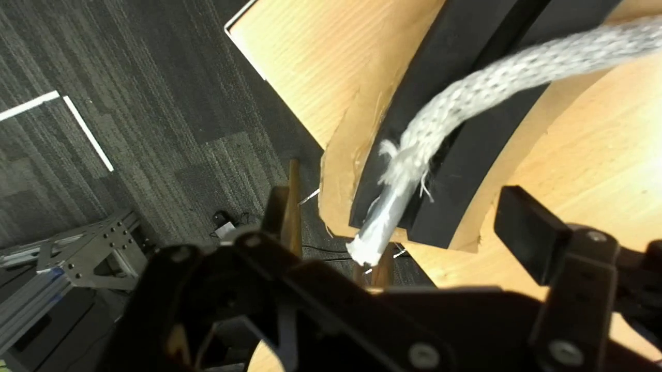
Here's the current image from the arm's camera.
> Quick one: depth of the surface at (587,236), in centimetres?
11.6 cm
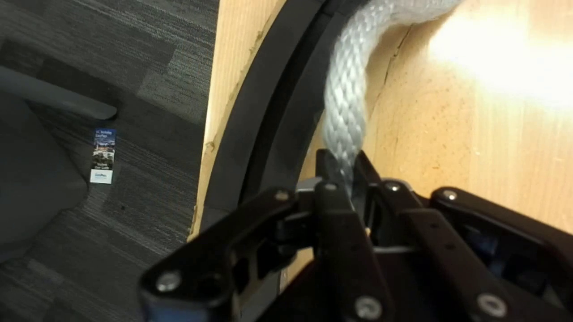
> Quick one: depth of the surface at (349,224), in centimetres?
9.7 cm
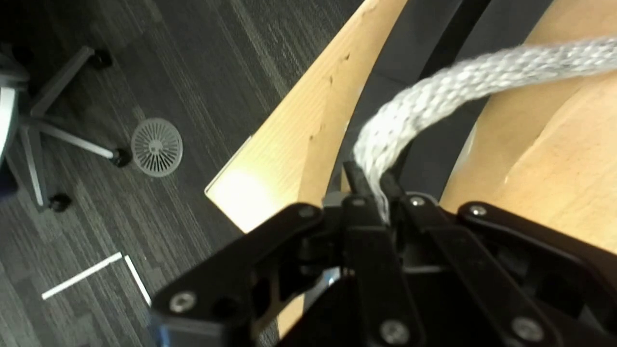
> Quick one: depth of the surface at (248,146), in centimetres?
31.6 cm
